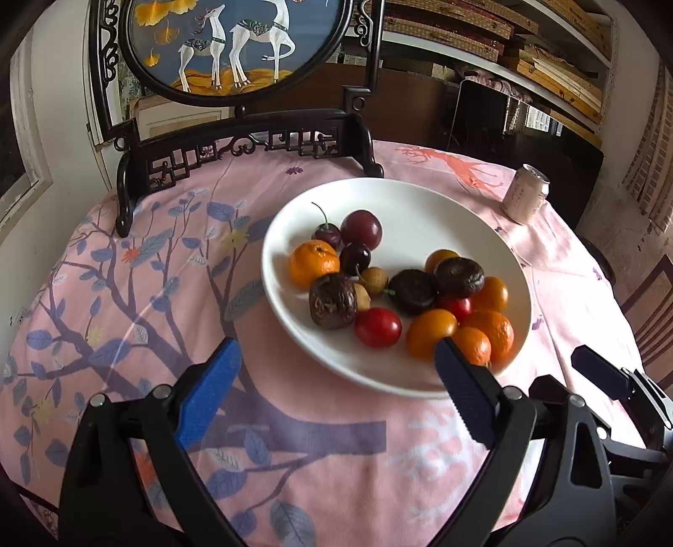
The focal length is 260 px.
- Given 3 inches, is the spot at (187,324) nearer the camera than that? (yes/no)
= no
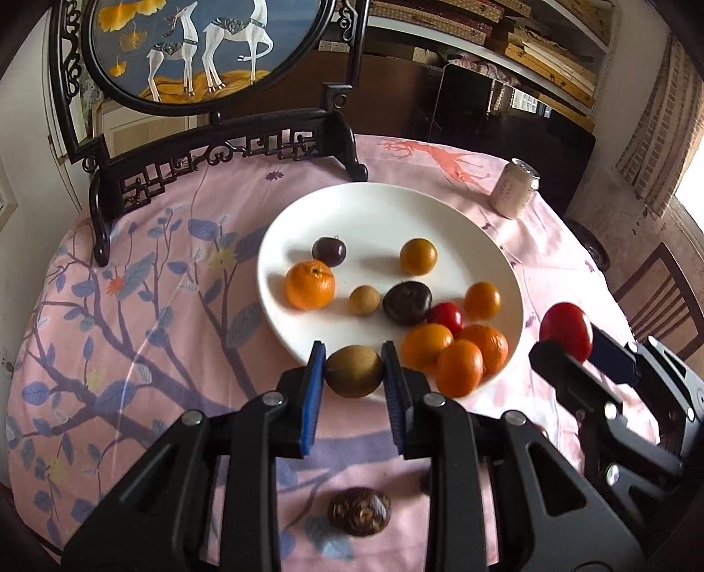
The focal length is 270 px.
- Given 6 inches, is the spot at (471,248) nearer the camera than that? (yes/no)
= no
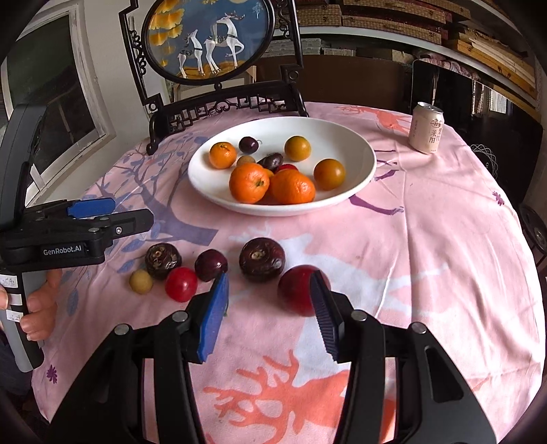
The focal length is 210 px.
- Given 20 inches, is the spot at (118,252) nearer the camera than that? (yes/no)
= yes
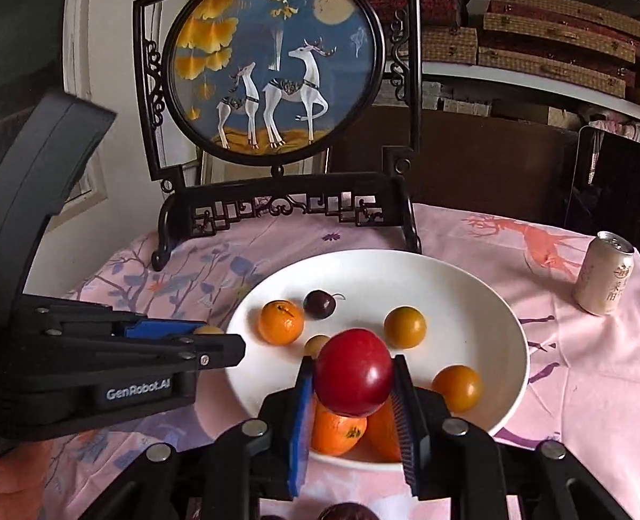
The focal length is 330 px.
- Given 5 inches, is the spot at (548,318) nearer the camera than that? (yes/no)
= no
